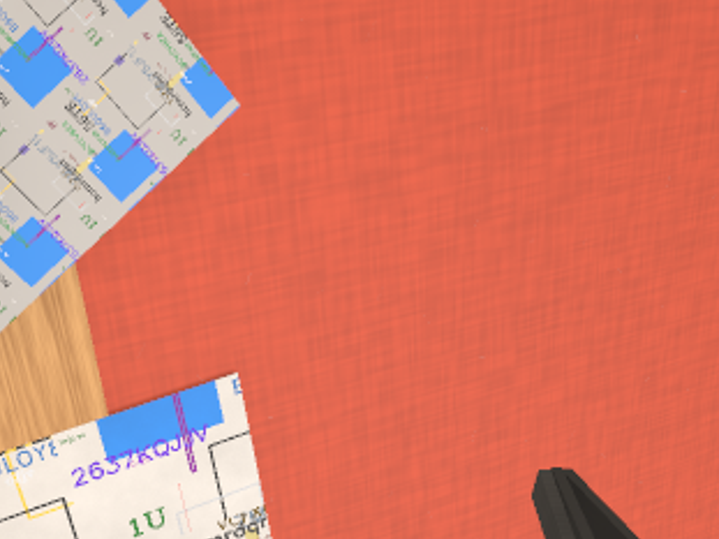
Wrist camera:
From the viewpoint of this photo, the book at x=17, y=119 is 16.2 inches away.
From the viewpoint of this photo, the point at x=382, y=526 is 25.4 inches away.
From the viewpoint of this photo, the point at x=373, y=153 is 21.6 inches away.
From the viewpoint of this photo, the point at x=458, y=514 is 26.7 inches away.
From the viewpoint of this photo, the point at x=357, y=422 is 23.8 inches away.
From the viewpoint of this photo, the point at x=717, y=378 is 30.1 inches away.
